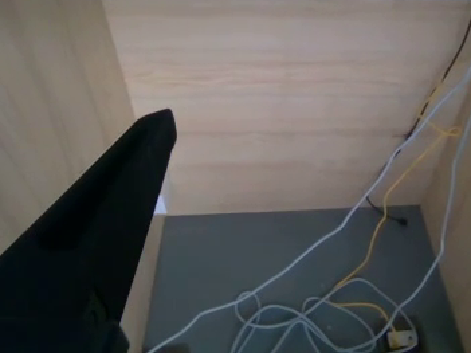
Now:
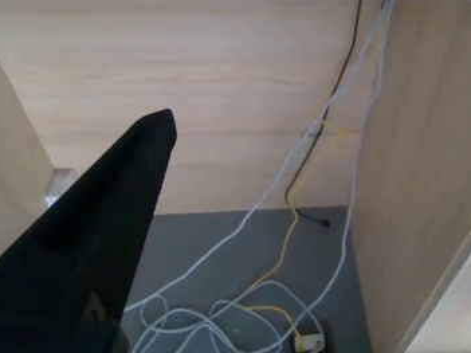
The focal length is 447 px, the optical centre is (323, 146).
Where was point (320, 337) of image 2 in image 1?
[411, 333]
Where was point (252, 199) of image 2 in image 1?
[331, 198]
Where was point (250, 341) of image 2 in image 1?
[344, 337]
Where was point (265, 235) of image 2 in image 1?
[345, 234]
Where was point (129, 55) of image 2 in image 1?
[245, 57]
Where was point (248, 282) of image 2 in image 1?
[336, 280]
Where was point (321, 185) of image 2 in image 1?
[399, 184]
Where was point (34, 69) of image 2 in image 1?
[151, 70]
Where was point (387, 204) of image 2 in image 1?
out of view
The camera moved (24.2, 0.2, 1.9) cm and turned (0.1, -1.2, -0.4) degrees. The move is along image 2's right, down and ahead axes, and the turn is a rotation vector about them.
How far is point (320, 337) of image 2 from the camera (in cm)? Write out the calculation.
Match in image 1: (411, 333)
Lens distortion: small
Without the rotation = (411, 333) rotated by (-0.1, 1.2, 0.4) degrees = (420, 335)
Shift in x = 420 - 320 = 100 px
Pixels from centre = 420 - 323 = 97 px
Depth = (focal length * move right - pixels from centre * move ahead) / shift = (447 * 24.2 - 97 * 1.9) / 100 = (10817.4 - 184.3) / 100 = 10633.1 / 100 = 106.3 cm
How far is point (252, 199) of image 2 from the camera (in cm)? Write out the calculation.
Match in image 1: (331, 198)
Lens distortion: small
Without the rotation = (331, 198) rotated by (-0.1, 1.2, 0.4) degrees = (340, 199)
Shift in x = 340 - 252 = 88 px
Pixels from centre = 340 - 323 = 17 px
Depth = (focal length * move right - pixels from centre * move ahead) / shift = (447 * 24.2 - 17 * 1.9) / 88 = (10817.4 - 32.3) / 88 = 10785.1 / 88 = 122.6 cm
